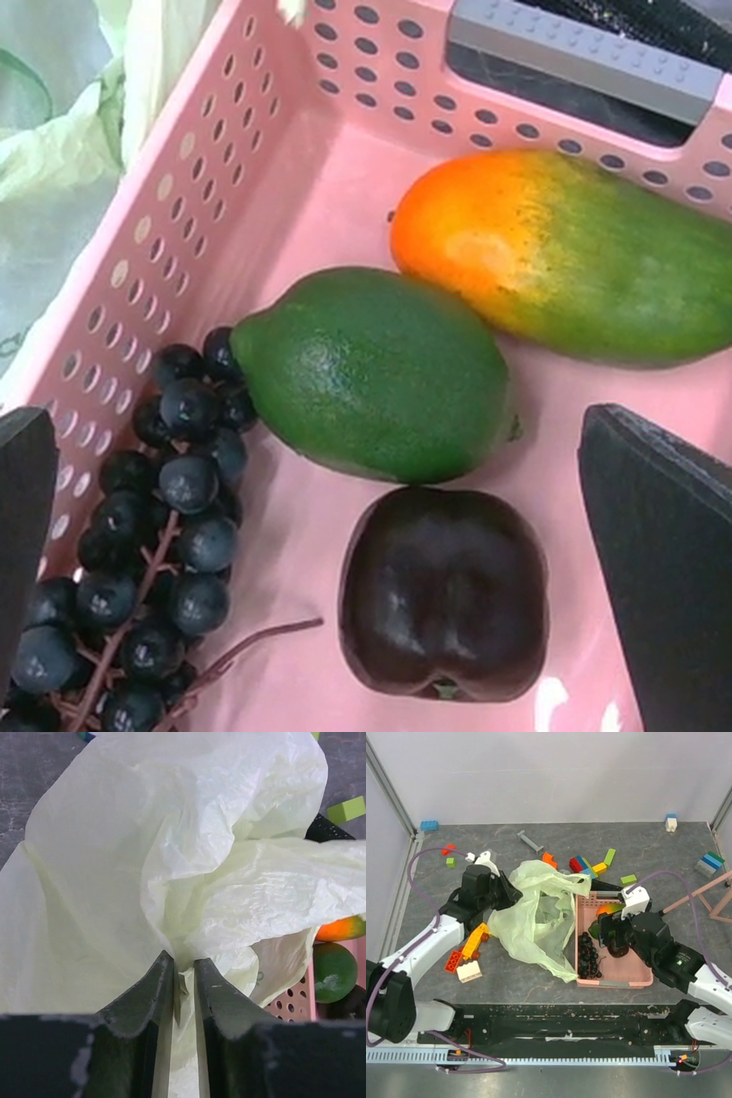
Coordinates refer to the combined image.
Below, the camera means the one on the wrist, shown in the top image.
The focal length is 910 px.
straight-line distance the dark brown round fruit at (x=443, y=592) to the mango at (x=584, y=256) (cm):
11
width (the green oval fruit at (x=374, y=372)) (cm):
7
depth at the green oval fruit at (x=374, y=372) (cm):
26
